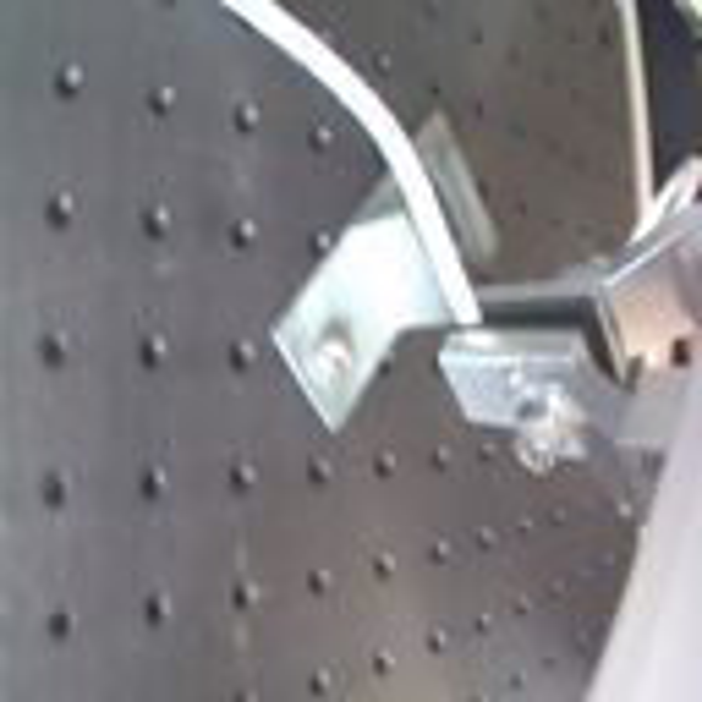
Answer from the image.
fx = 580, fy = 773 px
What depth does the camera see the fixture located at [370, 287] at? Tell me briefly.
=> Maybe 175 mm.
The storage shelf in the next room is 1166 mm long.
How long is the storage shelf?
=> The storage shelf is 1166 mm long.
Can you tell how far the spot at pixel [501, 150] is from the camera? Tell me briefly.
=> I'd say 221 mm.
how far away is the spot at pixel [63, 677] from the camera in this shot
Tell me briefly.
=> Estimated at 124 mm.
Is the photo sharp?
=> No, it looks soft and somewhat blurry.
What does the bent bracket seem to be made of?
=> Shiny metal
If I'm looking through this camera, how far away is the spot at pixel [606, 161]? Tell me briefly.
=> Somewhere near 273 mm.
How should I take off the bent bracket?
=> Undo the screw holding it first, rather than pulling on it.
